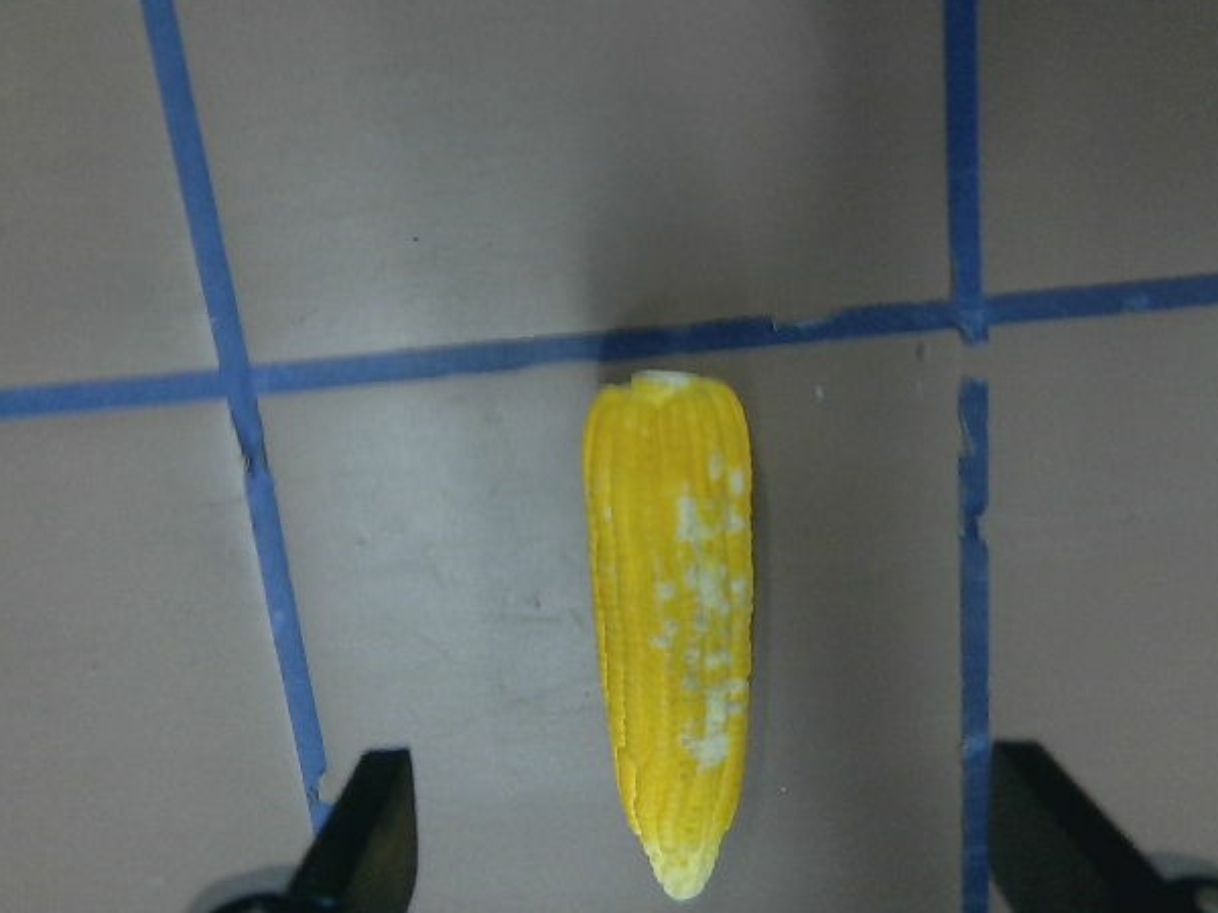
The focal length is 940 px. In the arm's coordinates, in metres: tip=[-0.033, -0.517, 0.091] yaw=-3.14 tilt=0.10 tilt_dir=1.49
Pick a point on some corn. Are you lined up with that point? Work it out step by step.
Corn: at (666, 447)
Where the gripper would land: (669, 546)
Error right in the image ≈ 0.000 m
Error up in the image ≈ 0.029 m
Image right, in the arm's axes = (cos(yaw), sin(yaw)) = (cos(-3.14), sin(-3.14)) = (-1.000, -0.002)
Image up, in the arm's axes = (-sin(yaw), cos(yaw)) = (0.002, -1.000)
Move = error right × image right + error up × image up = 0.000 × (-1.000, -0.002) + 0.029 × (0.002, -1.000) = (0.000, -0.029) m
New position = tip + move = (-0.033, -0.517) + (0.000, -0.029) = (-0.033, -0.546) m
Distance to move = √(0.000² + (-0.029)²) = 0.029 m
Lined up (within 0.02 m)? 0.029 ≥ 0.02, so no
